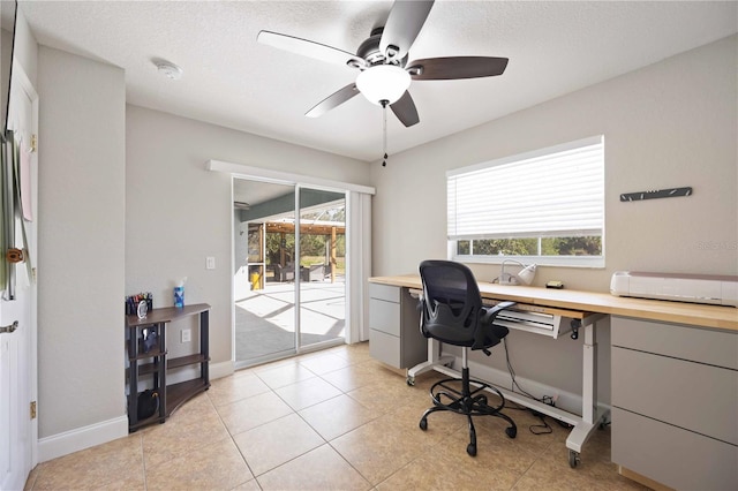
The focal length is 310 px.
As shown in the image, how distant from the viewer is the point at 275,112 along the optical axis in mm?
2799

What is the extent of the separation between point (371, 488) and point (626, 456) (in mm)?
1356

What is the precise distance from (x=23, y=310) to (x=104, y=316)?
1.39ft

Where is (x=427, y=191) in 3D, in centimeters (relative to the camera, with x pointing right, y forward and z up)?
(68, 359, 62)

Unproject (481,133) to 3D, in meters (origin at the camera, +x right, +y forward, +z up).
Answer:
(1.11, 3.04, 1.11)

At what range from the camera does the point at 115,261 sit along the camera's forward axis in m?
2.07

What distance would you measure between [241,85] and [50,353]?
2145 millimetres

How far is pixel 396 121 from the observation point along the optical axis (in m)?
2.98

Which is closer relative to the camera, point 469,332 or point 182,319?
point 469,332

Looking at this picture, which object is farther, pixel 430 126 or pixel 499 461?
pixel 430 126

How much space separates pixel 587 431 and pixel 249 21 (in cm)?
308

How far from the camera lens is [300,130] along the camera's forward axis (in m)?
3.22

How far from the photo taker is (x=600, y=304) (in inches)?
68.1

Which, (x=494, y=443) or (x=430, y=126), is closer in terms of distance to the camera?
(x=494, y=443)

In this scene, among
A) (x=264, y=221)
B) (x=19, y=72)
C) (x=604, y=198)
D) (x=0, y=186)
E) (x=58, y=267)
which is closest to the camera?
(x=0, y=186)

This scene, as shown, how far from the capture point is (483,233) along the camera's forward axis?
119 inches

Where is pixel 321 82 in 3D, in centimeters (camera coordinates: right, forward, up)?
(-36, 230, 122)

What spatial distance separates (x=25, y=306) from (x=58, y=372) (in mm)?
497

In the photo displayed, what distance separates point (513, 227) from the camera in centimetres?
282

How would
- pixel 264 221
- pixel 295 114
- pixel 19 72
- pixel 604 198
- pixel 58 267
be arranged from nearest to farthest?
pixel 19 72 → pixel 58 267 → pixel 604 198 → pixel 295 114 → pixel 264 221

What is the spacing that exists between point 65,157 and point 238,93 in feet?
3.95

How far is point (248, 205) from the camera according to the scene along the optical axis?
338 cm

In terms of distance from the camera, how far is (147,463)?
182cm
